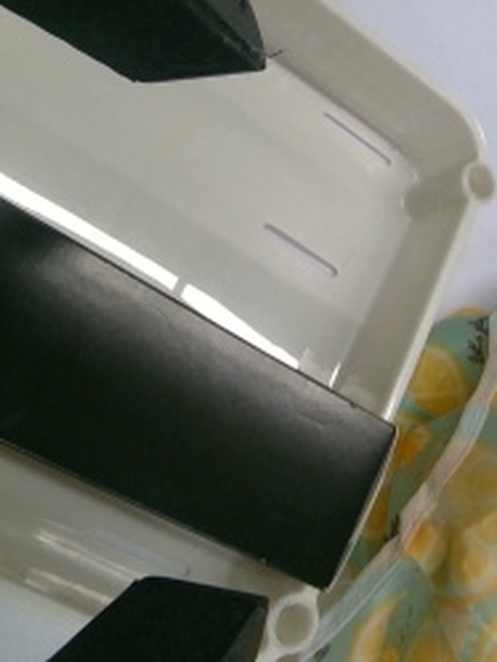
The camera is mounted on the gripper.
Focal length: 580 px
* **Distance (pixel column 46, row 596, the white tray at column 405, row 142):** 8 inches
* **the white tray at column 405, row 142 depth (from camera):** 9 inches
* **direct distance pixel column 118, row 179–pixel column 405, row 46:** 6 inches
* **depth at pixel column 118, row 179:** 8 inches
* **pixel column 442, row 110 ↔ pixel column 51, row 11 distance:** 7 inches
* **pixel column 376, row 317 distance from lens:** 9 inches
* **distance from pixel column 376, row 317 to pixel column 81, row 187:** 5 inches
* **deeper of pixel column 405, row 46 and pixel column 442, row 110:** pixel column 405, row 46
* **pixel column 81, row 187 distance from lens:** 8 inches
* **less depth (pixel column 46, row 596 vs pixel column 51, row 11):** pixel column 51, row 11
